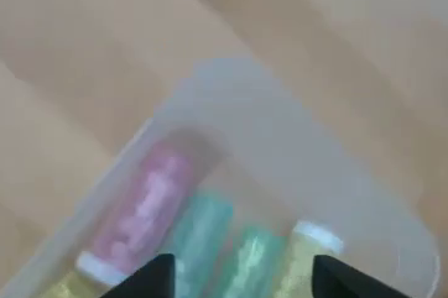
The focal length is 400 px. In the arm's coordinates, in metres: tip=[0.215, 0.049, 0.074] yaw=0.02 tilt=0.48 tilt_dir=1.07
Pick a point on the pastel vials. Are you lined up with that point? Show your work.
Pastel vials: at (203, 266)
Spot straight below the gripper: (189, 250)
Offset right in the picture ≈ 0.007 m
Offset up in the picture ≈ -0.008 m
Picture right, in the arm's axes = (cos(yaw), sin(yaw)) = (cos(0.02), sin(0.02)) = (1.000, 0.020)
Picture up, in the arm's axes = (-sin(yaw), cos(yaw)) = (-0.020, 1.000)
Move = offset right × picture right + offset up × picture up = 0.007 × (1.000, 0.020) + (-0.008) × (-0.020, 1.000) = (0.007, -0.008) m
Target = tip + move = (0.215, 0.049) + (0.007, -0.008) = (0.222, 0.041) m
Distance to move = √(0.007² + (-0.008)²) = 0.011 m
Lined up (within 0.02 m)? 0.011 < 0.02, so yes
